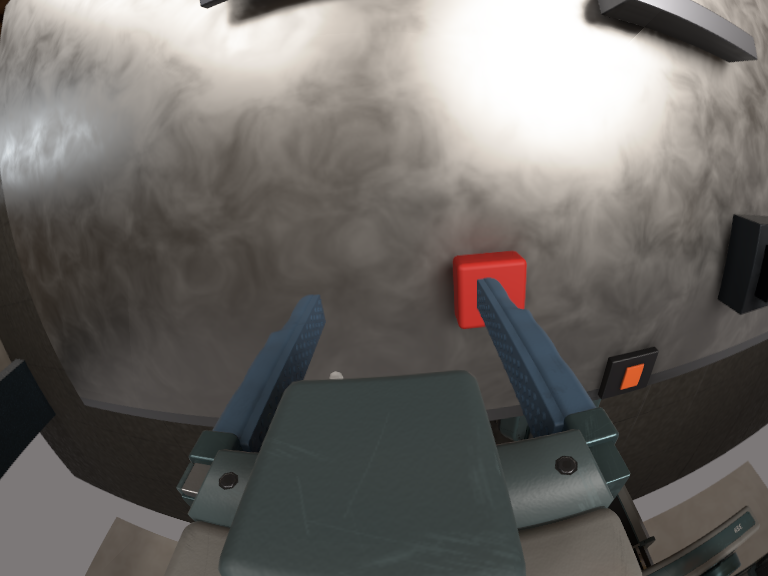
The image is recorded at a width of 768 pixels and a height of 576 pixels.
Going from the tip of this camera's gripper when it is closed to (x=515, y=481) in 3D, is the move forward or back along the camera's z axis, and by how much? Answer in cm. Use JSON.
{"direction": "back", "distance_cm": 12.0}

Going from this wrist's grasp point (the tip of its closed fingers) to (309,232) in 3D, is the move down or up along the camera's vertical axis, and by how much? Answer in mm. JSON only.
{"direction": "up", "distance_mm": 55}

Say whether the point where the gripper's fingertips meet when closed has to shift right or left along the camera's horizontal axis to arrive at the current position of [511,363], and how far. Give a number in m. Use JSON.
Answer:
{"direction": "right", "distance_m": 0.038}

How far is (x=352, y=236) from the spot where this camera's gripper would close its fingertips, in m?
0.122

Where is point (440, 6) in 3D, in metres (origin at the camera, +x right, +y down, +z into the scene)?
(0.046, -0.229, 0.192)

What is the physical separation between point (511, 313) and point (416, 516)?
0.354 ft

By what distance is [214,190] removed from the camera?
260mm

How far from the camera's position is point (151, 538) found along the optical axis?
2.710 meters

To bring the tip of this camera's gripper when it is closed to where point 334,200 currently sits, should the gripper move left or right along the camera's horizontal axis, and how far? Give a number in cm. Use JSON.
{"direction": "left", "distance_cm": 4.9}

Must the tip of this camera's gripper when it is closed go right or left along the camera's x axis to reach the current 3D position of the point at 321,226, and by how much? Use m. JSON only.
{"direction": "left", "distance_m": 0.061}

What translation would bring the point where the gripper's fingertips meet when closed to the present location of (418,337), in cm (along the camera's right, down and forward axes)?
(2.5, 4.1, 14.2)

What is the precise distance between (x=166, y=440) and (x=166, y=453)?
0.651ft

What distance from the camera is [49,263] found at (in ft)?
0.974

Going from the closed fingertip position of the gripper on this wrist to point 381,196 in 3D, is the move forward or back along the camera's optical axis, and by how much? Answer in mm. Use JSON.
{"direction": "forward", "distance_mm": 91}

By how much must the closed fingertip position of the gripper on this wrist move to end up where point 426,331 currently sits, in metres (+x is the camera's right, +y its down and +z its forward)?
(0.033, 0.035, 0.139)

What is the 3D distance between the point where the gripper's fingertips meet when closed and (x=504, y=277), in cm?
12.3

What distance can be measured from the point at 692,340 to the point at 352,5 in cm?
55.8

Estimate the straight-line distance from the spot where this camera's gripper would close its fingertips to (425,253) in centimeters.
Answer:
11.8

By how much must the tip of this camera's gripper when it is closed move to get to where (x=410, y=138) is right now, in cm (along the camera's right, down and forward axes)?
(1.3, -12.6, 7.2)

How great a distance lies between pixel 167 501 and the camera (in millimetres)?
2190
